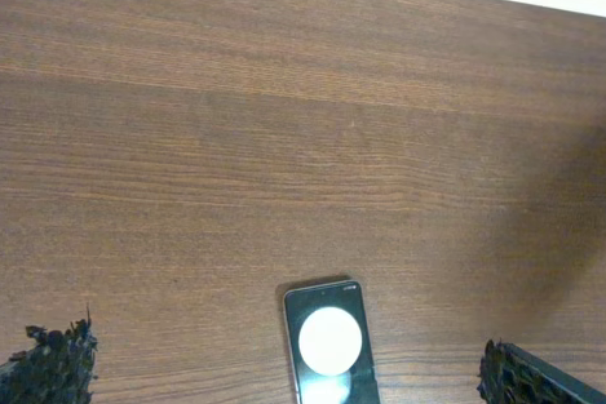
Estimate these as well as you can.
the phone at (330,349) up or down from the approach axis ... down
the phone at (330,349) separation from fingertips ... 28 centimetres
